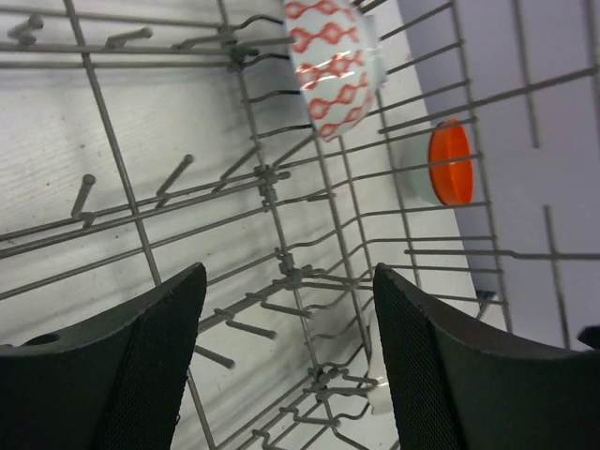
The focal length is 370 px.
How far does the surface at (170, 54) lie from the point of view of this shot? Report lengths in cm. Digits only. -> 27.5
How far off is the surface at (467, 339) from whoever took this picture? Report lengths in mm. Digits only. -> 74
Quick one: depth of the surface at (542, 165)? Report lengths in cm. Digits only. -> 53.8
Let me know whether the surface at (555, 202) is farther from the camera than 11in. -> yes
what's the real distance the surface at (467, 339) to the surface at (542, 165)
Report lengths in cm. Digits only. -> 57.5
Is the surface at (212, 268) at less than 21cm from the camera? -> no
